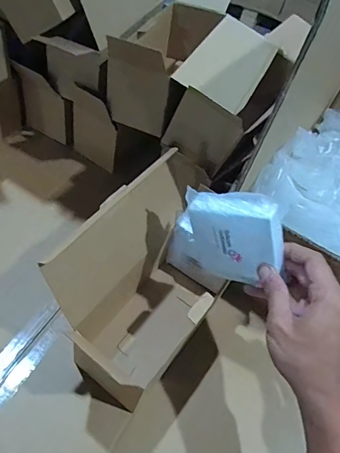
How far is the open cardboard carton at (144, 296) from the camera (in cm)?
43.5
